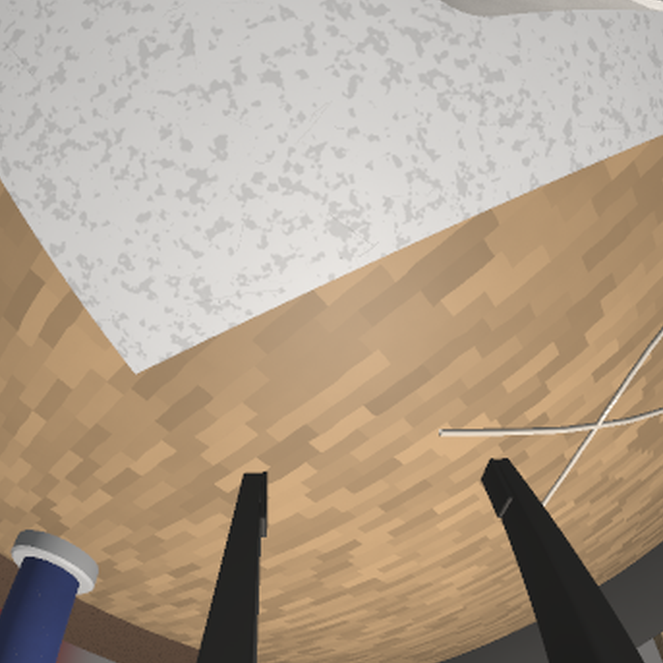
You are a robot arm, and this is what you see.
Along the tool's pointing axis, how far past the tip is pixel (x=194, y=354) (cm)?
10.8cm
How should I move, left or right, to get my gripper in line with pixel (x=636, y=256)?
Right
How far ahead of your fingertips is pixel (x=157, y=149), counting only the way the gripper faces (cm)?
10.6cm
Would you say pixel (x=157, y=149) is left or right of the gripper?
Left
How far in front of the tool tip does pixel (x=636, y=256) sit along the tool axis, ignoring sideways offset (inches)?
4.2in
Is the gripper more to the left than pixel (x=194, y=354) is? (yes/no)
No
